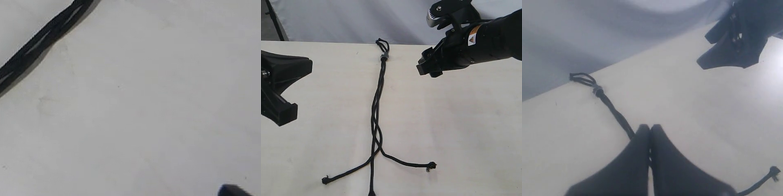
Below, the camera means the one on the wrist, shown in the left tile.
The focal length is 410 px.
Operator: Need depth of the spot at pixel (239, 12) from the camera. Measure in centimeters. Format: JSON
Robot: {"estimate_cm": 47.6}
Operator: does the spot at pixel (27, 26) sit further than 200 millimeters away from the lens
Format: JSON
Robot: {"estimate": true}
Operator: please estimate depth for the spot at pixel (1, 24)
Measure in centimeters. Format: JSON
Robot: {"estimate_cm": 39.6}
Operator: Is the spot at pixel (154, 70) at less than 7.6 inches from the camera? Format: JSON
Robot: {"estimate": false}
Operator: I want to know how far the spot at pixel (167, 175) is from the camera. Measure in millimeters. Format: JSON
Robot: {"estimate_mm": 356}
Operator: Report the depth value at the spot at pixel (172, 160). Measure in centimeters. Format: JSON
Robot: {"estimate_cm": 36.4}
